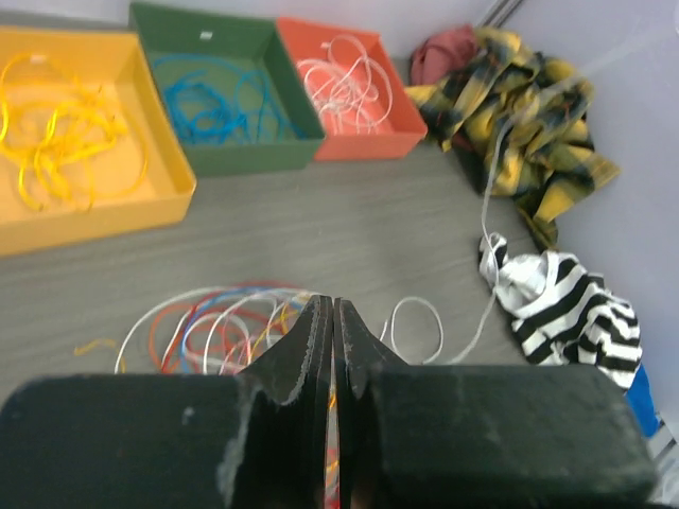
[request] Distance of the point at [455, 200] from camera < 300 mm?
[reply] no
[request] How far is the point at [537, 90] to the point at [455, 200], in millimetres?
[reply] Estimated: 200 mm.
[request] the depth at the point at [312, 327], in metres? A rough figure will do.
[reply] 0.11 m or so.
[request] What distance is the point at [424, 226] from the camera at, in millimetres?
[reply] It's 608 mm away.
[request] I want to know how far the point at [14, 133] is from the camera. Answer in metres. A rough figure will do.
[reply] That's 0.39 m.
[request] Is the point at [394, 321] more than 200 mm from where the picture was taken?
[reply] yes
